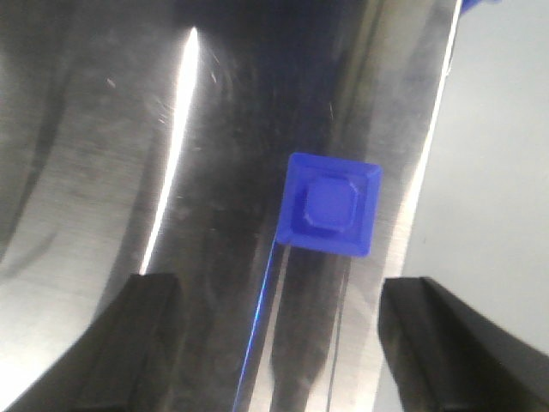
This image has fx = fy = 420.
> What's the distance to the surface at (237, 209) from the camera position? Give it in millimetres. Number only.
271
> how far away is the surface at (255, 309) from the camera in this shot
Give it in millimetres. Number only.
266
> need distance the surface at (140, 197) to the surface at (154, 17)
Give it in millimetres. Number only.
122
> What's the depth to the surface at (178, 51)? Give it in millimetres. Number only.
282
